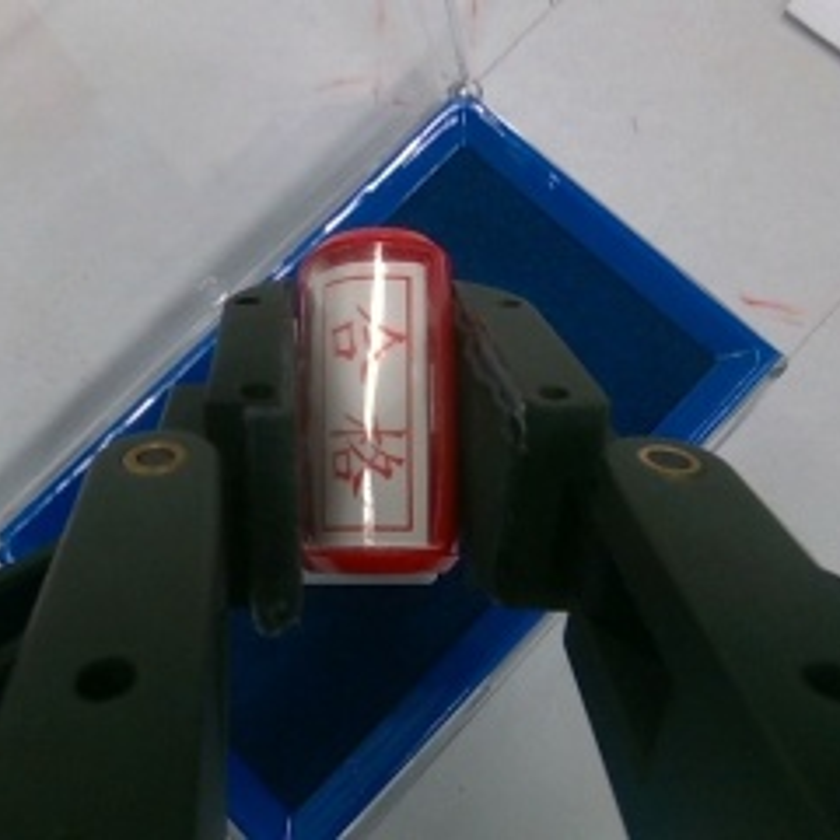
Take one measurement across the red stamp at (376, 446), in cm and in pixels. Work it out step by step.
Real size ~ 4.9 cm
Endpoints: (376, 229), (376, 582)
Apparent size = 582 - 229 = 353 px
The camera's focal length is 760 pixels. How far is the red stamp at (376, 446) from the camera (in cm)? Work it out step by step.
Distance = focal length * real size / apparent size = 760 * 4.9 / 353 = 10.5 cm
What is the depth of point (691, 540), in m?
0.068
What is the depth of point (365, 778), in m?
0.135
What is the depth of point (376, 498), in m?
0.101
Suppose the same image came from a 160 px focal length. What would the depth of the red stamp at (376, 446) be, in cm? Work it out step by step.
Distance = focal length * real size / apparent size = 160 * 4.9 / 353 = 2.2 cm
